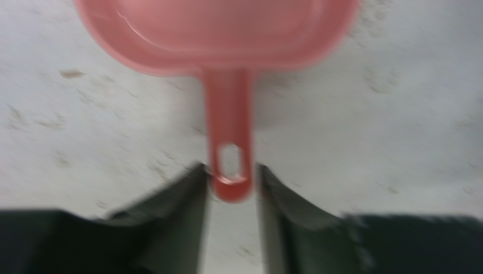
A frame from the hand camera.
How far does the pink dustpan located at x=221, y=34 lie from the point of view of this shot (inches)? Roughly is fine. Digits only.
6

